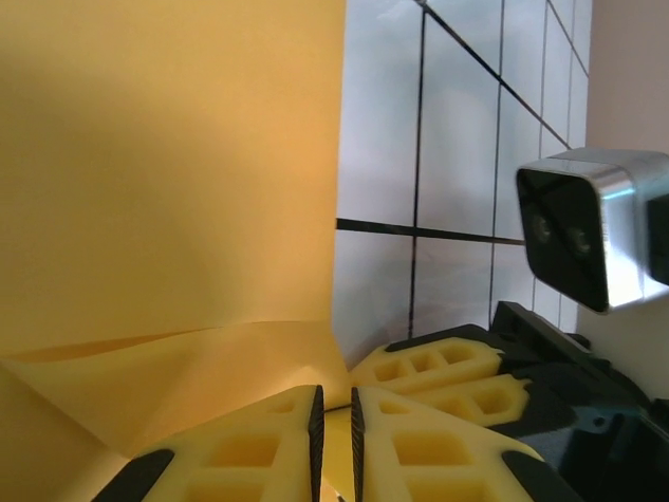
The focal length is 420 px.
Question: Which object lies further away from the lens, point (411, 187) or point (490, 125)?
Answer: point (490, 125)

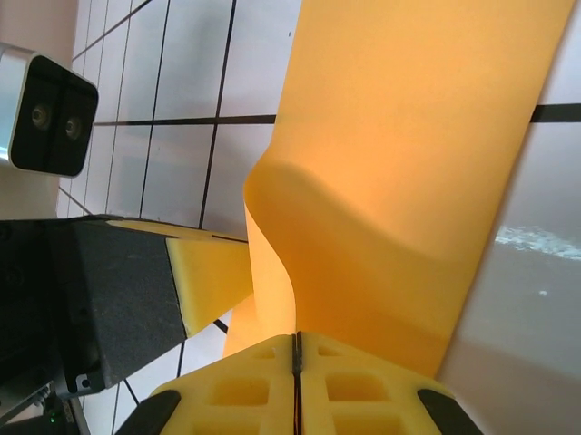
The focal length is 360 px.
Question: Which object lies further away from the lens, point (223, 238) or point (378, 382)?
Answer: point (223, 238)

